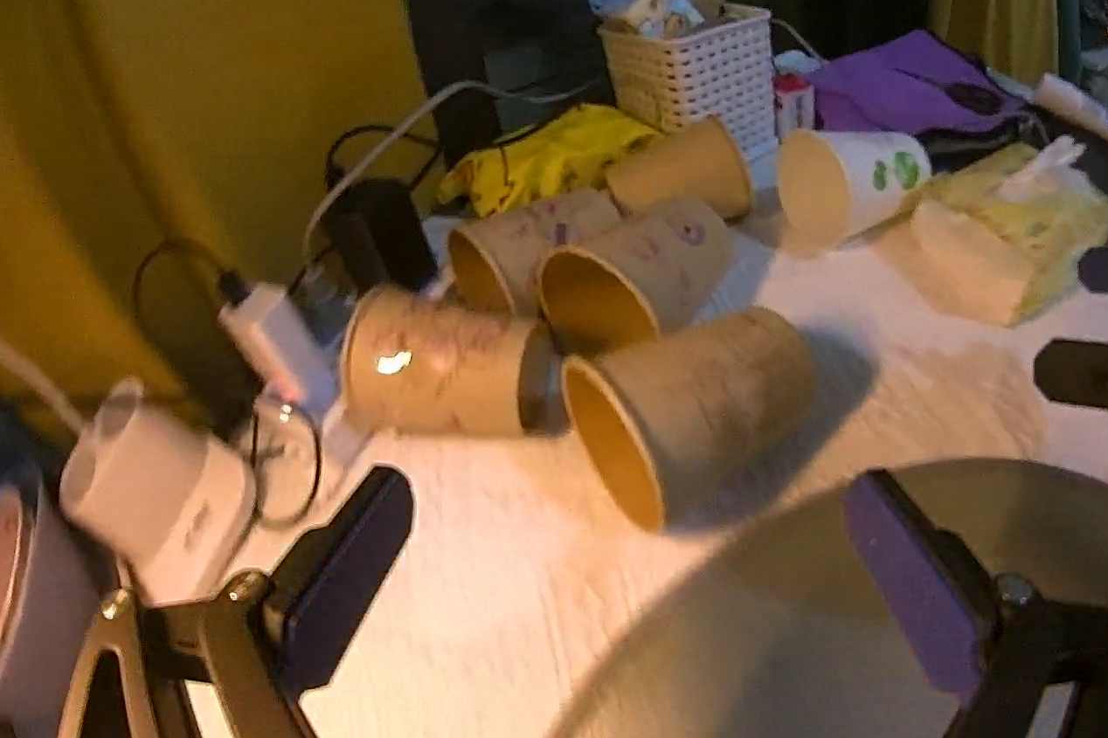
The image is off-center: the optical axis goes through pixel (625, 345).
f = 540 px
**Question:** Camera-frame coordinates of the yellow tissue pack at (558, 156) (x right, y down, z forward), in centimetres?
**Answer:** (-4.1, -10.5, 32.0)

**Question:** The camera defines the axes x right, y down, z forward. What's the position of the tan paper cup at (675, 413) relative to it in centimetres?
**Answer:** (1.6, 2.8, 16.7)

